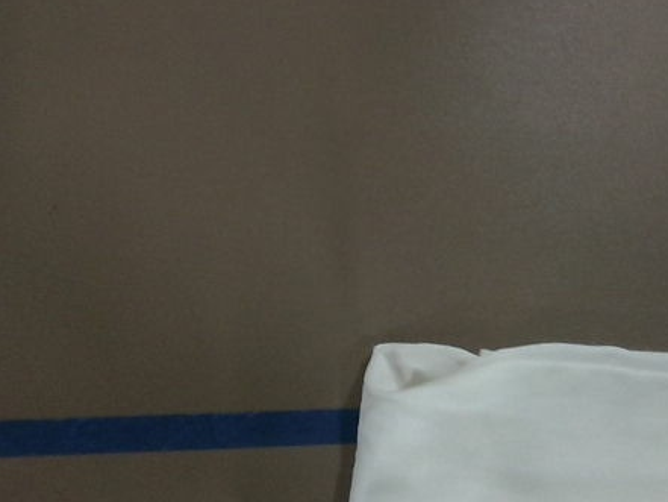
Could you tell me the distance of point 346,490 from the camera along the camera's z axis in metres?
0.200

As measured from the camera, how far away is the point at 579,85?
0.756ft

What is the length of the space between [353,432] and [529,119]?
0.375 ft

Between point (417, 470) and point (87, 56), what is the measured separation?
0.160 meters

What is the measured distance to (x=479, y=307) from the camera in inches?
8.37

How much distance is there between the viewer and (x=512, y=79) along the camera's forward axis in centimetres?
23.0

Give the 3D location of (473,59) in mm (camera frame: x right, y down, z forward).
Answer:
(46, -63, 230)

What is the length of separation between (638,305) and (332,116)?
11.3 cm

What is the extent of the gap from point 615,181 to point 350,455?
12.1 cm

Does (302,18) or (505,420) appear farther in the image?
(302,18)

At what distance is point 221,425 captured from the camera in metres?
0.203

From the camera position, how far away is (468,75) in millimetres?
229

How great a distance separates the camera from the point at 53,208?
216mm

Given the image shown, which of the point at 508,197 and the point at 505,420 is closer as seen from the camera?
the point at 505,420

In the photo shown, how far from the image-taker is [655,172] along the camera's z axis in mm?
224

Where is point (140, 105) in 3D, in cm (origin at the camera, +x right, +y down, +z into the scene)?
(-6.0, -4.5, 22.3)

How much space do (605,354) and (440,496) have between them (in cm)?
6.5

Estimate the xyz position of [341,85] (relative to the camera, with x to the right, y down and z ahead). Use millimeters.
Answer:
(3, -53, 227)

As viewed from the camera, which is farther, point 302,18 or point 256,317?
point 302,18

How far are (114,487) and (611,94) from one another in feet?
0.641

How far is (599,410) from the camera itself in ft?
0.657
